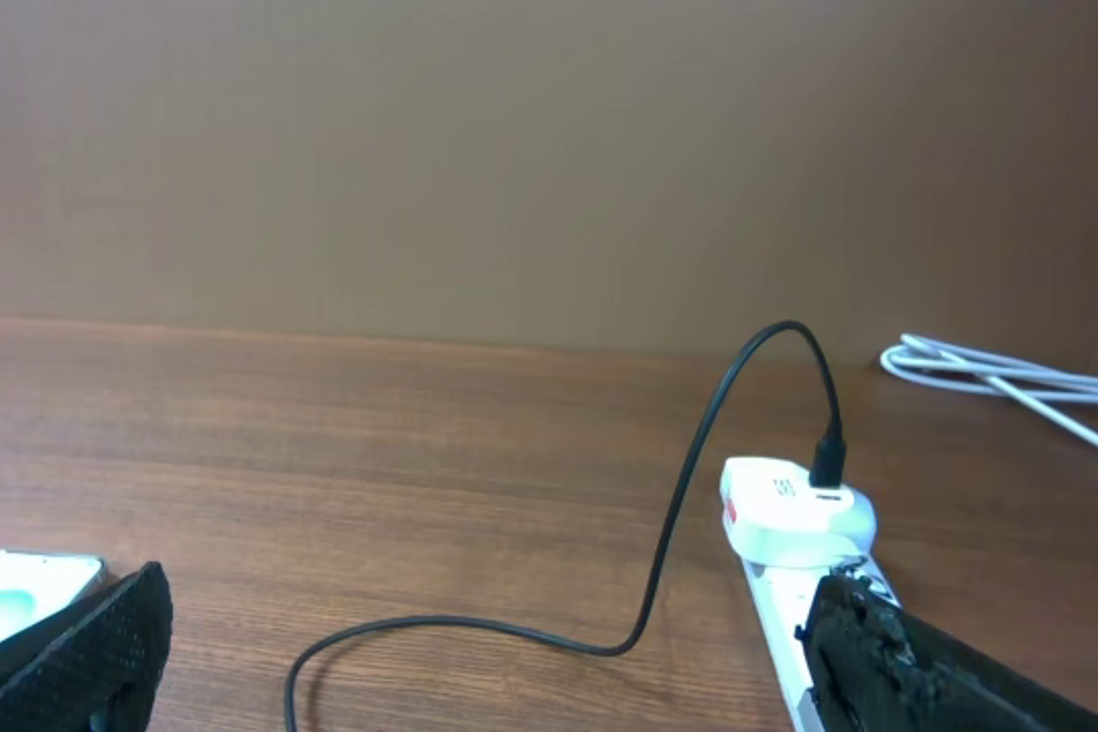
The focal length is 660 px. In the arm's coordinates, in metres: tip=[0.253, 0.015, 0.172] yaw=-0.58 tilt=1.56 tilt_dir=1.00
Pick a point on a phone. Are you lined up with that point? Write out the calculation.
Phone: pixel (19, 586)
Where the gripper would land, going straight down: below the picture
Gap right in the picture ≈ -0.235 m
Gap up in the picture ≈ 0.178 m
Picture right, in the arm's axes = (cos(yaw), sin(yaw)) = (cos(-0.58), sin(-0.58)) = (0.836, -0.548)
Picture up, in the arm's axes = (-sin(yaw), cos(yaw)) = (0.548, 0.836)
Move = gap right × picture right + gap up × picture up = -0.235 × (0.836, -0.548) + 0.178 × (0.548, 0.836) = (-0.099, 0.278) m
Goal = tip + move = (0.253, 0.015) + (-0.099, 0.278) = (0.154, 0.293) m
Distance to move = √((-0.099)² + 0.278²) = 0.295 m
Lined up (within 0.02 m)? 0.295 ≥ 0.02, so no
